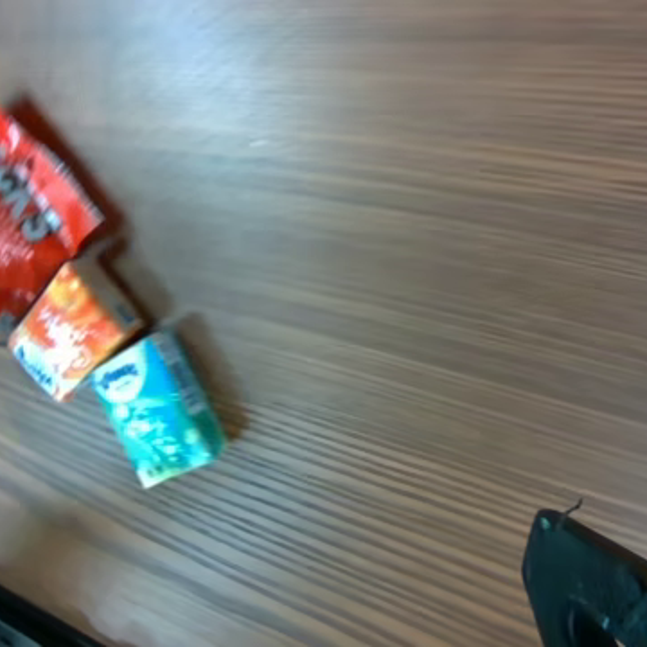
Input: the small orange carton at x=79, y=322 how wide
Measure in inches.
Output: That'd be about 2.0 in.
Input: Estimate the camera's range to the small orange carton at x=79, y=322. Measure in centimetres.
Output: 31.8 cm or so.
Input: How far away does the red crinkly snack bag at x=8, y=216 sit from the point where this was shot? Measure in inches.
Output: The camera is 12.7 in from the red crinkly snack bag at x=8, y=216.
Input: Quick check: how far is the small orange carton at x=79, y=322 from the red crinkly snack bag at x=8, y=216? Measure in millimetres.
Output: Approximately 73 mm.
